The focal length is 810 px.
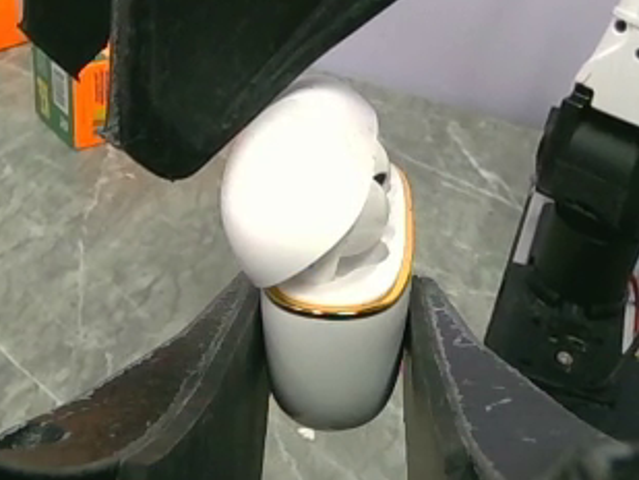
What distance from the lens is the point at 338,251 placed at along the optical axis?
11.8 cm

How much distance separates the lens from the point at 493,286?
54.7cm

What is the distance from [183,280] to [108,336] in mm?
64

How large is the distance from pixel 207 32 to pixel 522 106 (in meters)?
0.71

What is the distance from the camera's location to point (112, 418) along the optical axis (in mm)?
84

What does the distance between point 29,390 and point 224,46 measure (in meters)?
0.36

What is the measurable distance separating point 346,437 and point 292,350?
1.054 feet

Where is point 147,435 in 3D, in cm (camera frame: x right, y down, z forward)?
(-1.6, 1.8, 7.8)

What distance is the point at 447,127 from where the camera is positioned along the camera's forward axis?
72.6 centimetres

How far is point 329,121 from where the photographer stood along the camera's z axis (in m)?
0.12

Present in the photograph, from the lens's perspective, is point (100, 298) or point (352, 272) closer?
point (352, 272)

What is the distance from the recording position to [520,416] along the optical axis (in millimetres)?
83

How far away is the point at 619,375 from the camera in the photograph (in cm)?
47.5

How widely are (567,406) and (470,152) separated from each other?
0.29 meters

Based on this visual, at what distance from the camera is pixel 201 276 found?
20.52 inches

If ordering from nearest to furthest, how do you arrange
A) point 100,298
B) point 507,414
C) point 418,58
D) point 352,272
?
point 507,414 < point 352,272 < point 100,298 < point 418,58

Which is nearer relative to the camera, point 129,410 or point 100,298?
point 129,410

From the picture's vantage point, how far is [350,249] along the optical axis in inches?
4.70

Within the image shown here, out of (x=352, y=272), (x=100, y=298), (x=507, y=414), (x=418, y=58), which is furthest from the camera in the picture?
(x=418, y=58)

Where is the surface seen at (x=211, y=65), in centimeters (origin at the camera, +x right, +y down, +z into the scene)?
(-1.6, -2.6, 11.9)

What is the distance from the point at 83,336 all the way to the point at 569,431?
422 mm

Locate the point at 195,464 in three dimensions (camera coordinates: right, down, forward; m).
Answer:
(-0.012, 0.022, 0.082)

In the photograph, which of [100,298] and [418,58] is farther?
[418,58]
